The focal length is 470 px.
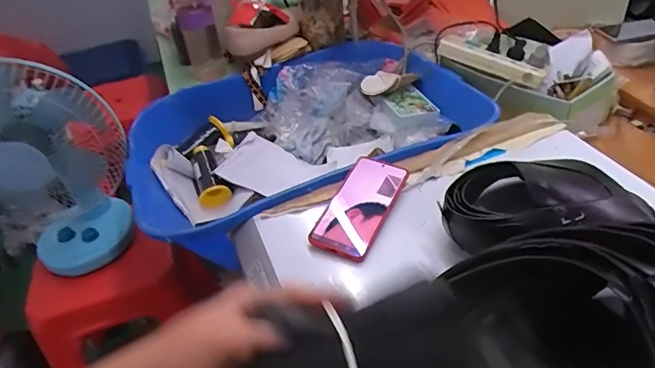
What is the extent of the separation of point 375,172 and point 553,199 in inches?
9.37

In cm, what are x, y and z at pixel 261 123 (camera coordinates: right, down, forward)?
(-14.7, -13.5, 105.9)

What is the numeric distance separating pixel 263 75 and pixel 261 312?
32.01 inches

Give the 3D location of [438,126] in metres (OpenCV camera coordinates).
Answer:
(0.208, -0.108, 0.889)

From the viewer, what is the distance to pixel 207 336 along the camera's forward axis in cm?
31.9

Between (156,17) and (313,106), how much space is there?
21.14 inches

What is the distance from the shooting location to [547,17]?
1171 millimetres

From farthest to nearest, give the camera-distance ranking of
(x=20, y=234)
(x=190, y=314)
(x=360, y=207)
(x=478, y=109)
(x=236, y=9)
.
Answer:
(x=20, y=234) > (x=236, y=9) > (x=478, y=109) > (x=360, y=207) > (x=190, y=314)

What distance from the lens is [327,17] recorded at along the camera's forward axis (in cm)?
107.6

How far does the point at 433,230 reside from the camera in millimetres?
624

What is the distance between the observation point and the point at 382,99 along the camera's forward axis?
0.96m

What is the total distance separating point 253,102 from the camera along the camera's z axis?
3.532 ft

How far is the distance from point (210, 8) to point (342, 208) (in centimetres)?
63.9

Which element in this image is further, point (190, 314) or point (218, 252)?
point (218, 252)

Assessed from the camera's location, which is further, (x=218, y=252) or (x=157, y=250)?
(x=157, y=250)

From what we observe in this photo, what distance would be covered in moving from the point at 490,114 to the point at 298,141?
1.211 feet

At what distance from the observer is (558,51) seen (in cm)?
95.0

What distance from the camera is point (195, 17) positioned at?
104.9 centimetres

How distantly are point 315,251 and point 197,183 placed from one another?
431 mm

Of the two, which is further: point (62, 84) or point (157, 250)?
point (157, 250)

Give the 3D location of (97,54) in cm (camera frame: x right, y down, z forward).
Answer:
(-116.2, -65.5, 239.1)

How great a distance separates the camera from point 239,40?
3.570ft

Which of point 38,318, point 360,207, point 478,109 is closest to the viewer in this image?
point 360,207
